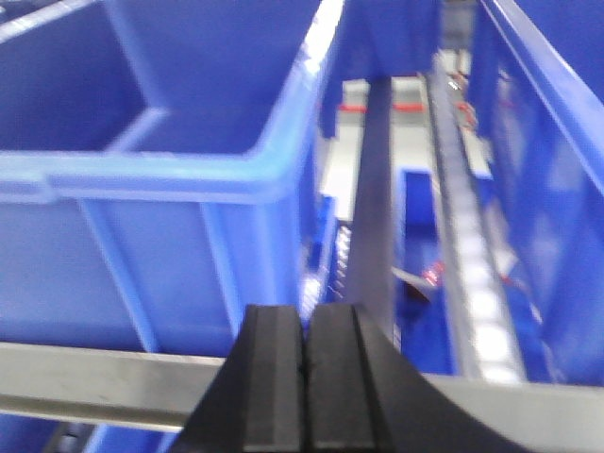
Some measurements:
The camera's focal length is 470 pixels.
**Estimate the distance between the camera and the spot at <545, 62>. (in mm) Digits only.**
304

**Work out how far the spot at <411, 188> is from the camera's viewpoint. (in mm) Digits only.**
1305

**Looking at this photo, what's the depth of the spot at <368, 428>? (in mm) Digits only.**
74

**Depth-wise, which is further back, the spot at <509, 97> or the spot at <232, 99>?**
spot at <232, 99>

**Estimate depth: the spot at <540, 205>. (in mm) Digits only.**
346

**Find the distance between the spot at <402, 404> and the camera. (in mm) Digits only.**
74

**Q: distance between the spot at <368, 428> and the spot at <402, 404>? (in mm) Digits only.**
7

